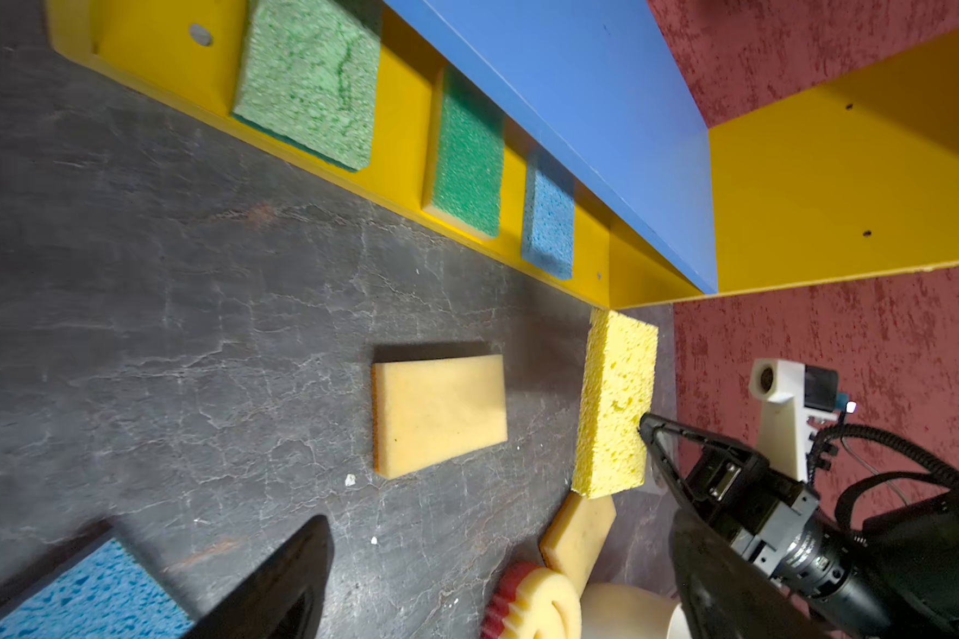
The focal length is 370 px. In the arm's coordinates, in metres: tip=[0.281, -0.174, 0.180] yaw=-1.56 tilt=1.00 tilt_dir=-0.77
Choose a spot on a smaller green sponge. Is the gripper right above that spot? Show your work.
Smaller green sponge: at (467, 120)
Where the gripper would land: (272, 459)
Offset right in the image ≈ 0.108 m
Offset up in the image ≈ 0.240 m
Image right, in the arm's axes = (cos(yaw), sin(yaw)) = (cos(-1.56), sin(-1.56)) = (0.011, -1.000)
Image up, in the arm's axes = (-sin(yaw), cos(yaw)) = (1.000, 0.011)
Move = offset right × image right + offset up × image up = 0.108 × (0.011, -1.000) + 0.240 × (1.000, 0.011) = (0.241, -0.105) m
New position = tip + move = (0.281, -0.174) + (0.241, -0.105) = (0.522, -0.279) m
Distance to move = √(0.241² + (-0.105)²) = 0.263 m
Lined up (within 0.02 m)? 0.263 ≥ 0.02, so no
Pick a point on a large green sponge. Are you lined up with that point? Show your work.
Large green sponge: at (311, 42)
Where the gripper would land: (272, 459)
Offset right in the image ≈ -0.012 m (measured in the arm's xy plane; from this camera angle, the point appears right of the landing spot)
Offset up in the image ≈ 0.222 m
Image right, in the arm's axes = (cos(yaw), sin(yaw)) = (cos(-1.56), sin(-1.56)) = (0.011, -1.000)
Image up, in the arm's axes = (-sin(yaw), cos(yaw)) = (1.000, 0.011)
Move = offset right × image right + offset up × image up = -0.012 × (0.011, -1.000) + 0.222 × (1.000, 0.011) = (0.222, 0.014) m
New position = tip + move = (0.281, -0.174) + (0.222, 0.014) = (0.503, -0.160) m
Distance to move = √(0.222² + 0.014²) = 0.222 m
Lined up (within 0.02 m)? 0.222 ≥ 0.02, so no
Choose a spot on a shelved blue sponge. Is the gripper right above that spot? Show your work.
Shelved blue sponge: at (546, 250)
Where the gripper would land: (272, 459)
Offset right in the image ≈ 0.230 m
Offset up in the image ≈ 0.172 m
Image right, in the arm's axes = (cos(yaw), sin(yaw)) = (cos(-1.56), sin(-1.56)) = (0.011, -1.000)
Image up, in the arm's axes = (-sin(yaw), cos(yaw)) = (1.000, 0.011)
Move = offset right × image right + offset up × image up = 0.230 × (0.011, -1.000) + 0.172 × (1.000, 0.011) = (0.175, -0.228) m
New position = tip + move = (0.281, -0.174) + (0.175, -0.228) = (0.456, -0.402) m
Distance to move = √(0.175² + (-0.228)²) = 0.287 m
Lined up (within 0.02 m)? 0.287 ≥ 0.02, so no
